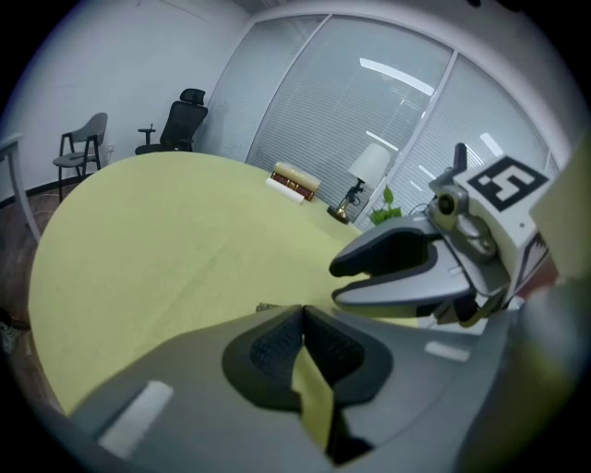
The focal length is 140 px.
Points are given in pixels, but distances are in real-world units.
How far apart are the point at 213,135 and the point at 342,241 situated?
1.84 meters

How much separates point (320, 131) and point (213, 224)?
3.172 feet

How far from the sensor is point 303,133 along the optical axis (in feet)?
2.88

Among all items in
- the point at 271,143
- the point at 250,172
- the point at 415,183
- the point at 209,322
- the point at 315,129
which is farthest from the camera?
the point at 271,143

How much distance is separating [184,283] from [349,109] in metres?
1.15

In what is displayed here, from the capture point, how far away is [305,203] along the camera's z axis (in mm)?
587

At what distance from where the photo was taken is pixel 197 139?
1.43 m

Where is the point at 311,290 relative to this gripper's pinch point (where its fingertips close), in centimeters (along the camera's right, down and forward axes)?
(1.2, 3.5, 10.2)

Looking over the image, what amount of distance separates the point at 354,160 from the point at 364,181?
14.81 inches

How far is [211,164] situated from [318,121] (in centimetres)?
79.1

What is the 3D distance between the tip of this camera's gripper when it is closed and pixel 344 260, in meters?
0.05

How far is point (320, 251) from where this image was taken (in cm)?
32.2

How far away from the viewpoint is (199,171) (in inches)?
14.18

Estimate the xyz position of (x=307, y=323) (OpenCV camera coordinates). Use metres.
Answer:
(0.007, 0.066, 0.093)

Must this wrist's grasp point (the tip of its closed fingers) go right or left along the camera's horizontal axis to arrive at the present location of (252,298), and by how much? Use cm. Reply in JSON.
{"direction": "left", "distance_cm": 6.5}

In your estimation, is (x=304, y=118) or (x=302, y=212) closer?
(x=302, y=212)

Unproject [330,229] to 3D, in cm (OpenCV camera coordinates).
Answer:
(10.9, -1.9, 47.9)

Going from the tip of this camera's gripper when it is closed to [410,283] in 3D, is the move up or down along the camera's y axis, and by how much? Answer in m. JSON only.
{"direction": "up", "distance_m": 0.020}

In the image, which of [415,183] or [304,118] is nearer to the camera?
[415,183]

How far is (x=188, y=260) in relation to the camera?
0.15m

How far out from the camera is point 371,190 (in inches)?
31.50

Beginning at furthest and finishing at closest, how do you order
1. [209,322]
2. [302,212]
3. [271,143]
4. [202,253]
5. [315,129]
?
[271,143] → [315,129] → [302,212] → [202,253] → [209,322]

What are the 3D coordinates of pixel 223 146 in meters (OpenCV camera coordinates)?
(-0.817, -0.955, 1.242)

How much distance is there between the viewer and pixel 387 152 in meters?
0.49

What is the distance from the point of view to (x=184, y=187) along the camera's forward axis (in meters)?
0.26

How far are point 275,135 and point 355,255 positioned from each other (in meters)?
1.20

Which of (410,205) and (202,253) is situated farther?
(410,205)
